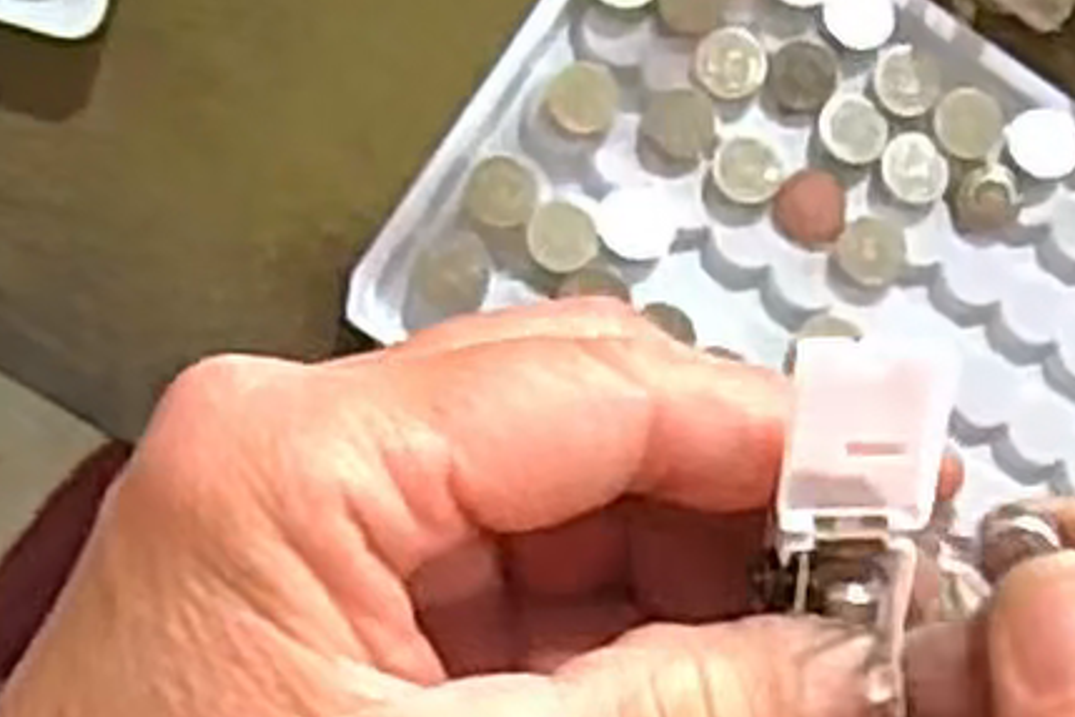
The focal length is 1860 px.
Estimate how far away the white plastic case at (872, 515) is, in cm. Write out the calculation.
Endpoints: (923, 354), (880, 651)
Physical size ≈ 3.7 cm
Size in the image = √((923 - 880)² + (651 - 354)²) = 300 px
Depth = focal length × physical size / size in the image = 1860 × 3.7 / 300 = 22.9 cm
